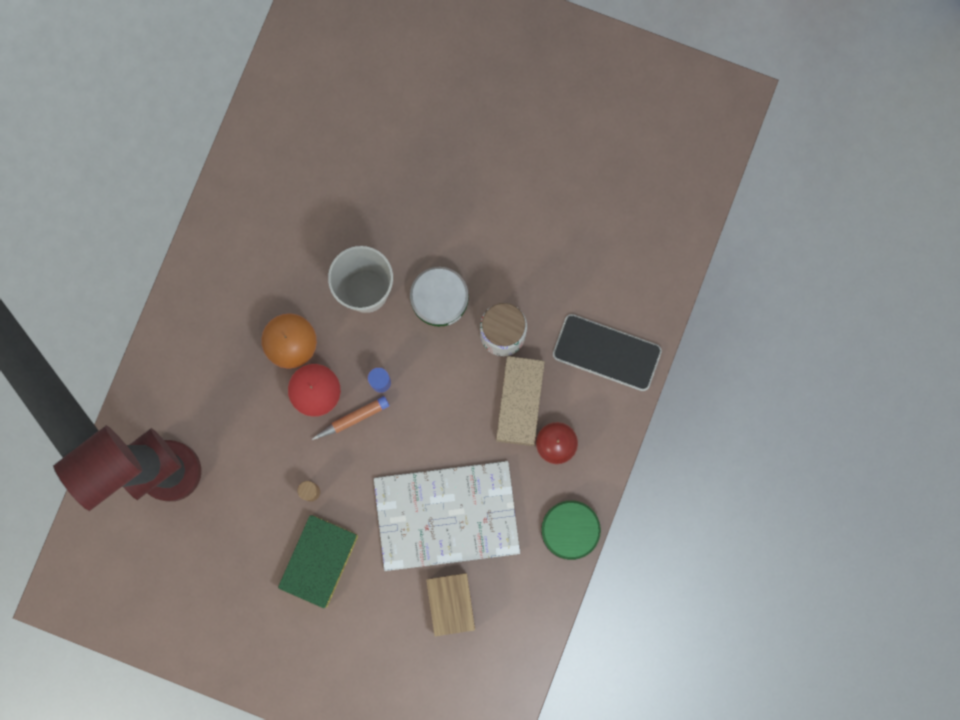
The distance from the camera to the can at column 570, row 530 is 2.21 meters.
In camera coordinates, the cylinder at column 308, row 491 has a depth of 2.20 meters.
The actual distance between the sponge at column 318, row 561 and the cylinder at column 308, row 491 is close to 0.10 meters.
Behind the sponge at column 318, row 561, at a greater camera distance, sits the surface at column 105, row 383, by 0.79 meters.
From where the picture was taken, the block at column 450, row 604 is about 2.18 meters away.
